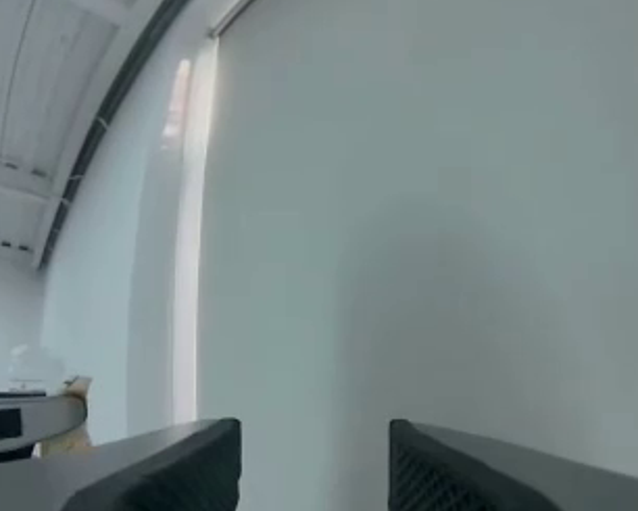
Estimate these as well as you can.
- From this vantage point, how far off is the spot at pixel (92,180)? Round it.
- The depth is 172 cm.
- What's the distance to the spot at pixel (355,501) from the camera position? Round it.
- About 40 cm.
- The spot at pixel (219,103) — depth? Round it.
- 103 cm or so.
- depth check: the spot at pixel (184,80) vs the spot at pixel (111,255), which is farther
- The more distant is the spot at pixel (184,80).
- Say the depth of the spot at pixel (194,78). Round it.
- Roughly 109 cm from the viewpoint.
